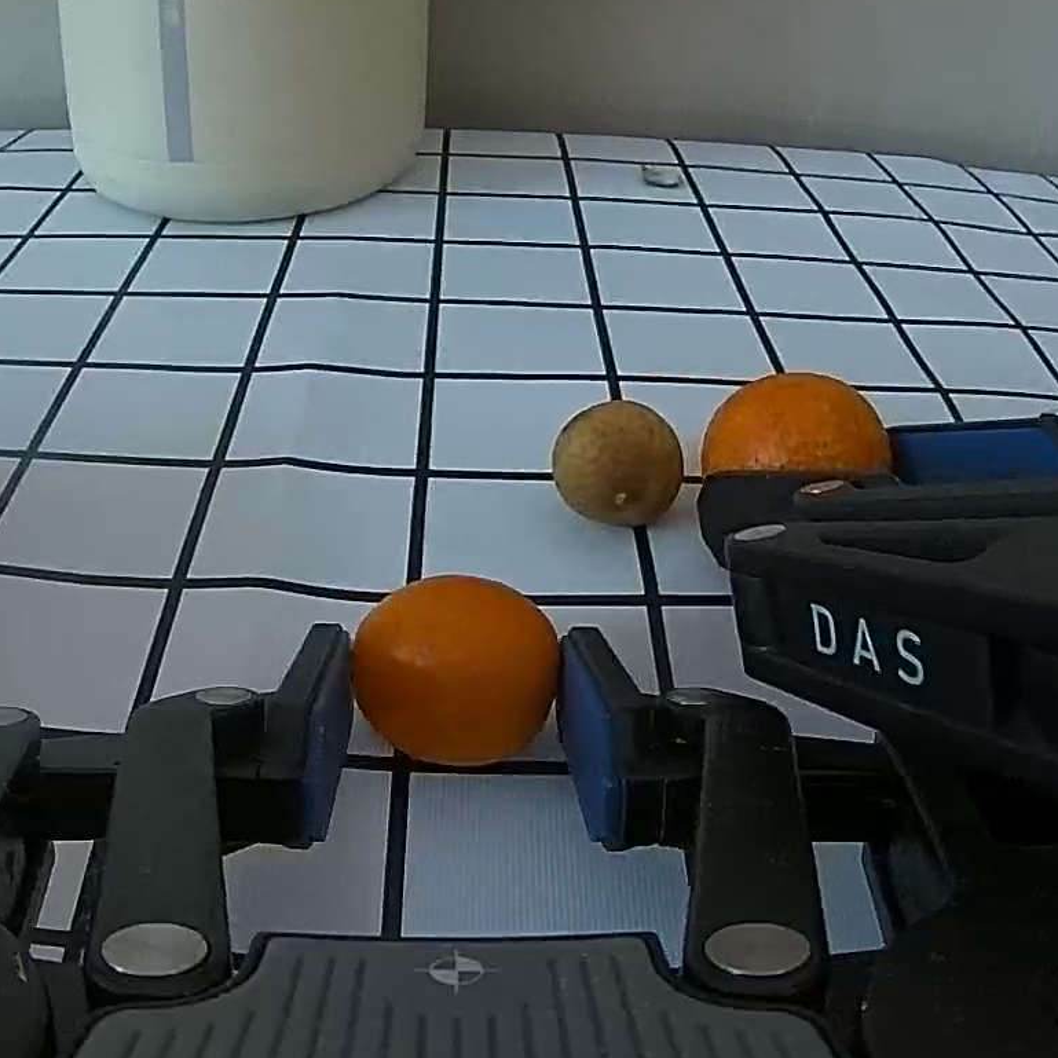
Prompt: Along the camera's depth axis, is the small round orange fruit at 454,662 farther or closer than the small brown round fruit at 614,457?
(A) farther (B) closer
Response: (B) closer

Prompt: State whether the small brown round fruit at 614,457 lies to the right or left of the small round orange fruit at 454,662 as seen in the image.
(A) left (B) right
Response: (B) right

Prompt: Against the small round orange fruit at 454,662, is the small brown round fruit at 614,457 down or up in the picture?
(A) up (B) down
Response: (A) up

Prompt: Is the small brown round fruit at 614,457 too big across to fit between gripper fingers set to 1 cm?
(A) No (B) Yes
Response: (B) Yes

